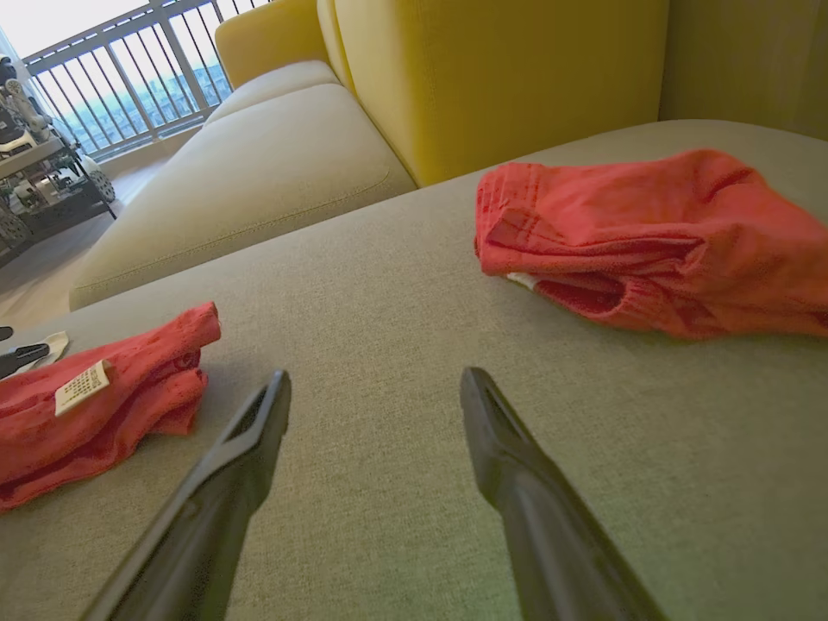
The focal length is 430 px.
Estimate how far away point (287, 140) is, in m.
0.839
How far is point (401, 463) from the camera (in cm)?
18.1
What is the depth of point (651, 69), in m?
0.495
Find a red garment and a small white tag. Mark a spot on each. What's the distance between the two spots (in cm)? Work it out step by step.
Red garment: pixel (664, 244), depth ≈ 16.9 cm
Small white tag: pixel (89, 382), depth ≈ 19.7 cm
Gap across the image ≈ 25.6 cm
Depth gap = 19.7 − 16.9 = 2.8 cm
Distance = √(gap across the image² + depth gap²) = √(25.6² + 2.8²) = 25.8 cm
